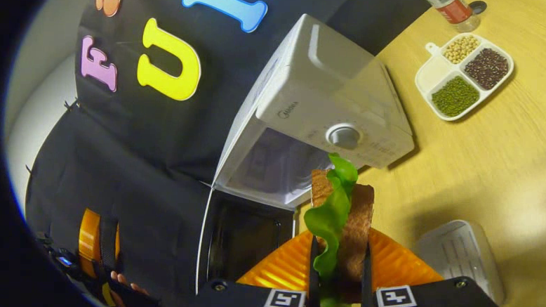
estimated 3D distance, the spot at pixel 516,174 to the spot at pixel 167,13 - 90 cm
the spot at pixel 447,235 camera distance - 18 cm
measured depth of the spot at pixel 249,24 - 54 cm
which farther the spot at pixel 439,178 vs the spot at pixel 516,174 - The spot at pixel 439,178
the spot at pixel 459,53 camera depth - 23 cm
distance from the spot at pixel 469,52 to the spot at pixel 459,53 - 2 cm
